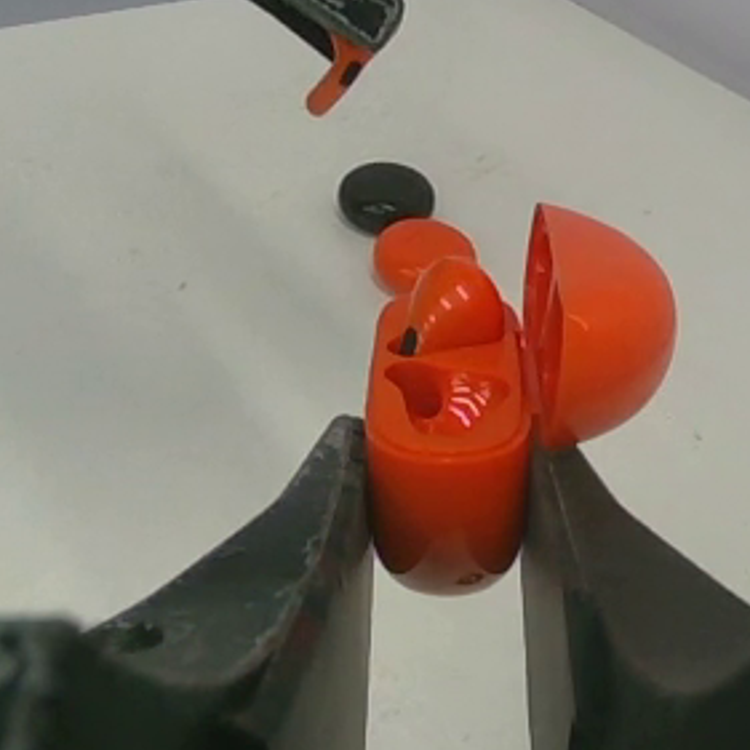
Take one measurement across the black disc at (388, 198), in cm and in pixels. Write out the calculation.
True size ≈ 4.7 cm
Edge pixels: (340, 198), (433, 198)
Size in the image = 433 - 340 = 93 px
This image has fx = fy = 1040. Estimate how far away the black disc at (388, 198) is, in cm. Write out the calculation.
Depth = focal length × true size / size in the image = 1040 × 4.7 / 93 = 52.6 cm
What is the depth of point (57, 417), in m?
0.396
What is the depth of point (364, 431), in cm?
12.5
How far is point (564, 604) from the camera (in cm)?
9.4
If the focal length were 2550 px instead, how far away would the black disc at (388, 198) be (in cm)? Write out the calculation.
Depth = focal length × true size / size in the image = 2550 × 4.7 / 93 = 128.9 cm
